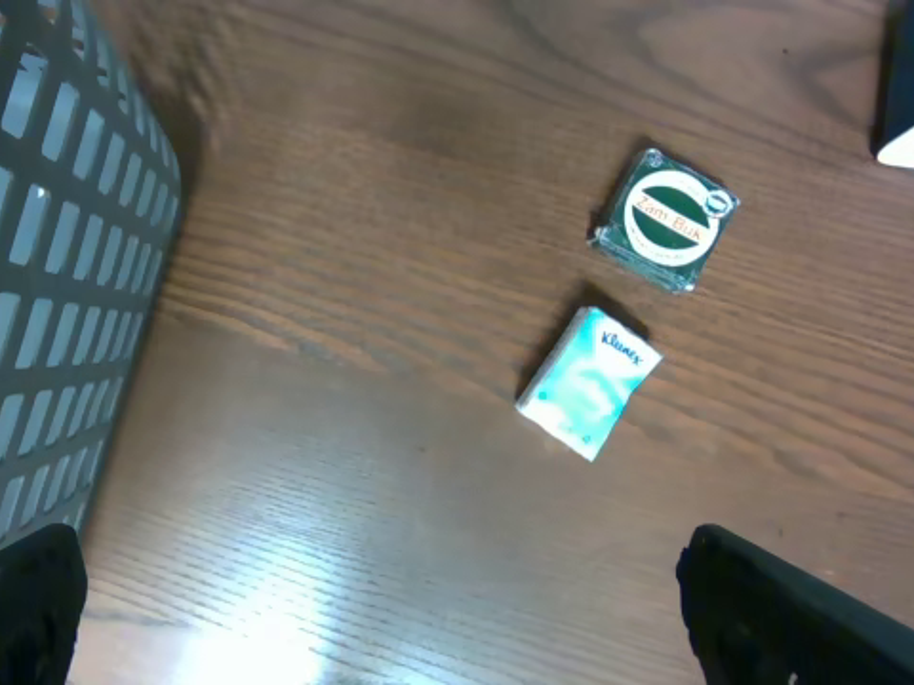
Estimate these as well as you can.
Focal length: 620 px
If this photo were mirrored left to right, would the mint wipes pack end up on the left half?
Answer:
yes
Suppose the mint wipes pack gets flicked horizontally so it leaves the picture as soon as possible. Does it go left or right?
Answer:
right
